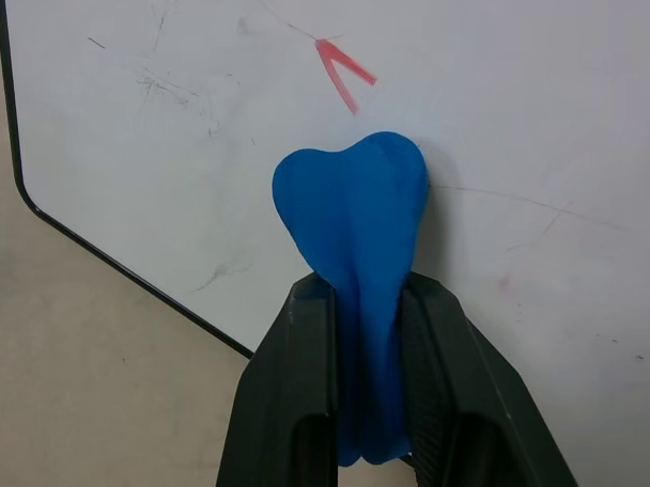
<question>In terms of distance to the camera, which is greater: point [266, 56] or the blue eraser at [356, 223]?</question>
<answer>Point [266, 56].</answer>
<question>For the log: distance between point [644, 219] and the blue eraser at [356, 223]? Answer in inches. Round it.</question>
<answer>Approximately 2 inches.</answer>
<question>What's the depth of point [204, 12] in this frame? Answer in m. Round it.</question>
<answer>Looks like 0.12 meters.</answer>
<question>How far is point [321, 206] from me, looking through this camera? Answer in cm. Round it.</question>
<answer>9 centimeters, roughly.</answer>
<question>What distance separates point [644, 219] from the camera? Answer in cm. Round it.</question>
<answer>Point [644, 219] sits about 9 centimeters away.</answer>
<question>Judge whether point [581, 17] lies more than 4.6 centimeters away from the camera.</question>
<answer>yes</answer>
